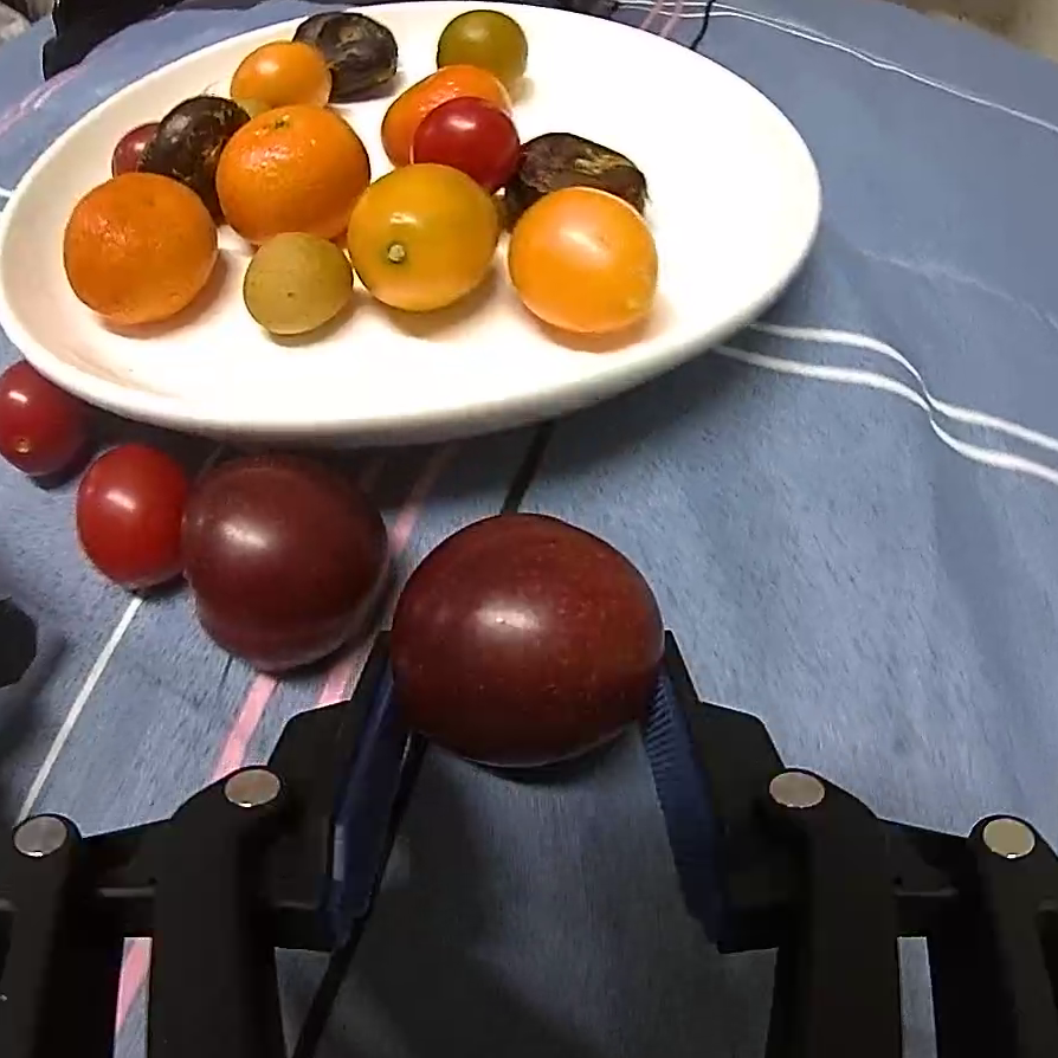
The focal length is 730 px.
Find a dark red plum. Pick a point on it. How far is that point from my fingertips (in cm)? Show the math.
Where the fingertips would meet: pixel (532, 668), depth ≈ 12.9 cm
Dark red plum: pixel (526, 636), depth ≈ 9.4 cm
Ahead = object depth - fingertip depth = 9.4 - 12.9 = -3.5 cm
Right of the fingertips ≈ -0.1 cm
Down from the fingertips ≈ -1.4 cm
Distance = sqrt(ahead^2 + right^2 + down^2) = sqrt((-3.5)^2 + (-0.1)^2 + (-1.4)^2) = 3.8 cm
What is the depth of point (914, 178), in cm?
26.3
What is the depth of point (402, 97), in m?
0.210
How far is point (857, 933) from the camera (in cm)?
5.1
